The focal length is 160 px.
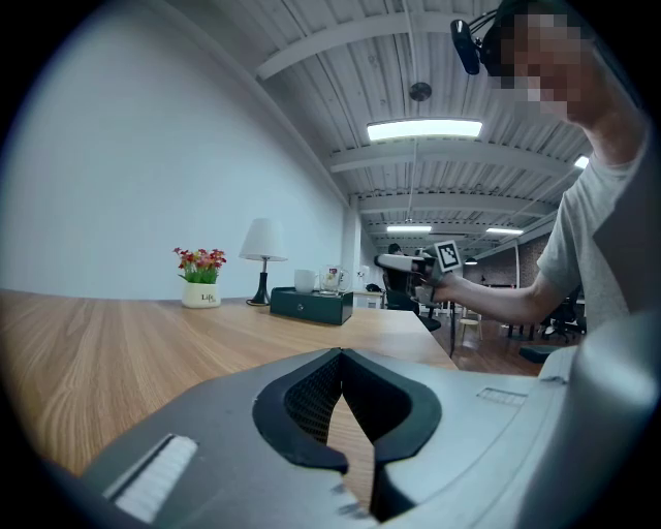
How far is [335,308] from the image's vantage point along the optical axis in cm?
41.9

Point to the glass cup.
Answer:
[332, 278]

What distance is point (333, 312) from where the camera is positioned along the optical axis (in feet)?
1.378

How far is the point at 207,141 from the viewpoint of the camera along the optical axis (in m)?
0.639

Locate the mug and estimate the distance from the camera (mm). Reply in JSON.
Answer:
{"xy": [306, 280], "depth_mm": 534}
